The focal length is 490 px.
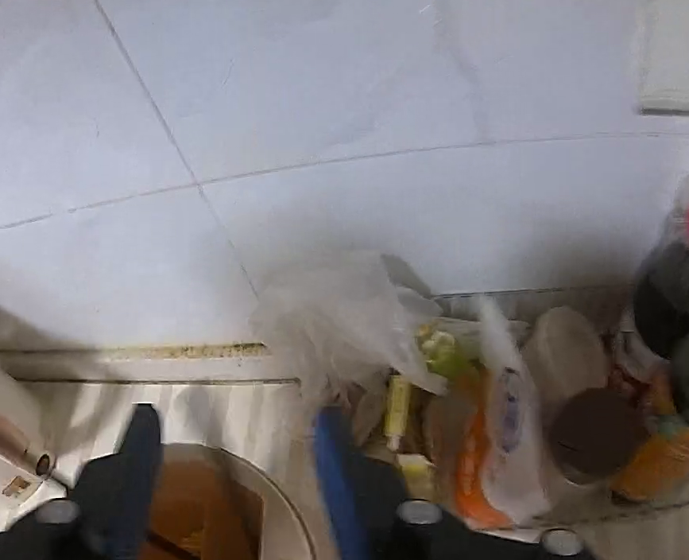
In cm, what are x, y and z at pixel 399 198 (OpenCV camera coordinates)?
(3.3, -4.7, 28.0)

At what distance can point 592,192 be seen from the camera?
0.900 ft

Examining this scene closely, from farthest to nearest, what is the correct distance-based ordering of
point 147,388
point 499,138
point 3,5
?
point 147,388, point 499,138, point 3,5

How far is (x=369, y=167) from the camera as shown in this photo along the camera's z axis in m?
0.26

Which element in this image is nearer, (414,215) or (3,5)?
(3,5)

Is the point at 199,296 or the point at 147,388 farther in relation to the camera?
the point at 147,388

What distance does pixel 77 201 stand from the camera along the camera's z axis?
0.896ft

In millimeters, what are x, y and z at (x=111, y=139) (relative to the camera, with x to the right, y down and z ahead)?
(-125, -79, 238)

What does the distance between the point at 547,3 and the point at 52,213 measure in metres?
0.32

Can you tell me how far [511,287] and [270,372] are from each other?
221mm

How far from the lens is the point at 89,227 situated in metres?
0.29

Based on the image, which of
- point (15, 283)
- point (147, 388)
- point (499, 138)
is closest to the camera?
point (499, 138)

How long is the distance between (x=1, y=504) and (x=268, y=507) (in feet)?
1.08

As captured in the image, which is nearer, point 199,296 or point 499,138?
point 499,138

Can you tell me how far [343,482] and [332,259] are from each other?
0.23 m

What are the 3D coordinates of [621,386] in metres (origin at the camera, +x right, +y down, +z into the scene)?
(0.218, 0.077, 0.327)

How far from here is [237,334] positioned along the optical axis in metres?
0.39

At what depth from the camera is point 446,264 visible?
12.88 inches

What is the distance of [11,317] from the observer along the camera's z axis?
0.39 metres

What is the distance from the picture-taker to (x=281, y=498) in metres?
0.19

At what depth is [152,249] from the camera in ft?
1.02

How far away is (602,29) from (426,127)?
0.11m

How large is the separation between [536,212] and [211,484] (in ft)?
0.79
